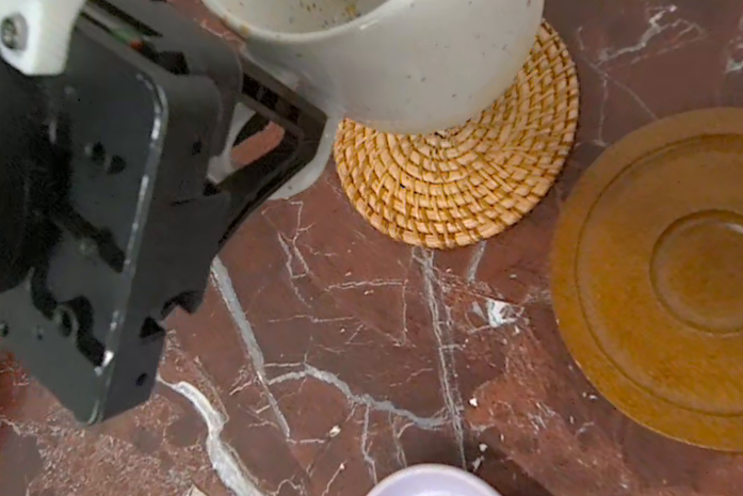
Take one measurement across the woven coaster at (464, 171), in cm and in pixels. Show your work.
Actual size ≈ 10.0 cm
Opposite edges: (356, 209), (579, 98)
Size in the image = √((579 − 356)² + (209 − 98)²) = 249 px
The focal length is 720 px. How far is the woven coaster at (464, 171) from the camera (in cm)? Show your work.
Depth = focal length × actual size / size in the image = 720 × 10.0 / 249 = 28.9 cm
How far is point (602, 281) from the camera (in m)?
0.256
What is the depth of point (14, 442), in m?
0.360
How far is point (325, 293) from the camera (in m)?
0.311
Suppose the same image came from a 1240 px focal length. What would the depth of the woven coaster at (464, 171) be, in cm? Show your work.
Depth = focal length × actual size / size in the image = 1240 × 10.0 / 249 = 49.8 cm
